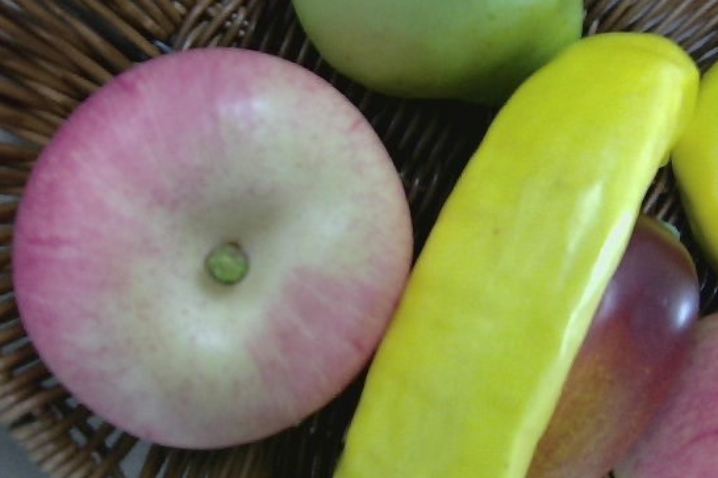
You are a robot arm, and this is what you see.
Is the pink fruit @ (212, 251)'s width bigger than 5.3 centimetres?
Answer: yep
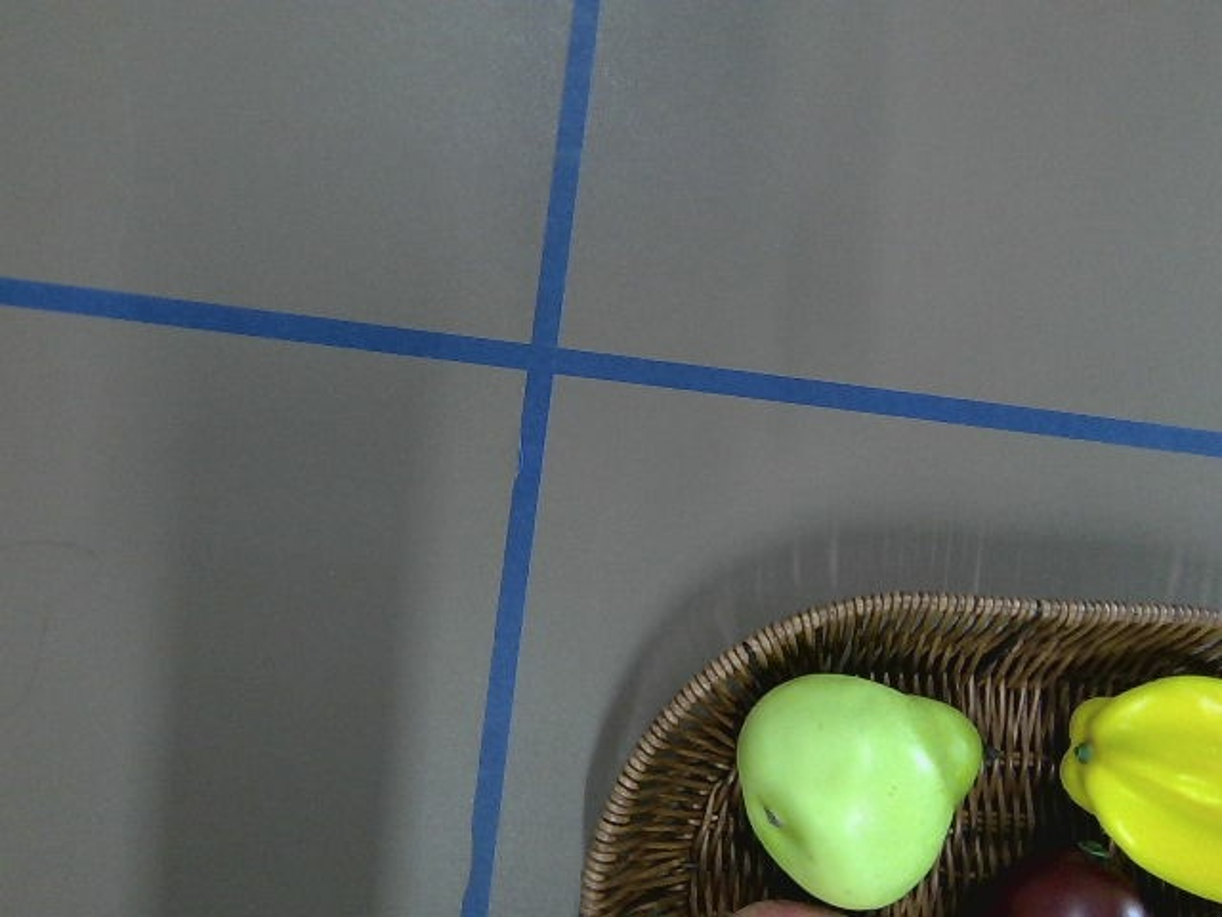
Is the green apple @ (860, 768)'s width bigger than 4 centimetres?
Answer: yep
